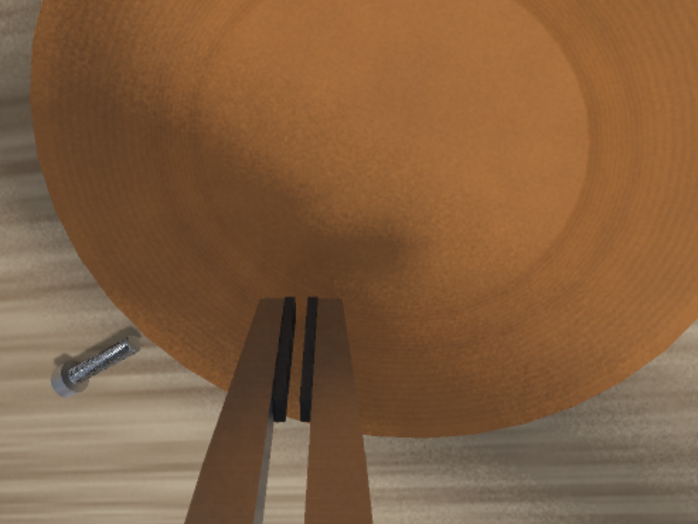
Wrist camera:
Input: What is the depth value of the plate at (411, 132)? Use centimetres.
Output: 16.1 cm.
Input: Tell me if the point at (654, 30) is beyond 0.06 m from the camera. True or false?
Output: True.
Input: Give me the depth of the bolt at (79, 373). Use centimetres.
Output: 21.2 cm.
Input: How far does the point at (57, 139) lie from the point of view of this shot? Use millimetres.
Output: 161 mm.
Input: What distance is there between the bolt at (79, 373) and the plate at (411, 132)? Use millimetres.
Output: 118 mm.
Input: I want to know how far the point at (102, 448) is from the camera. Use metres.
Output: 0.241 m.
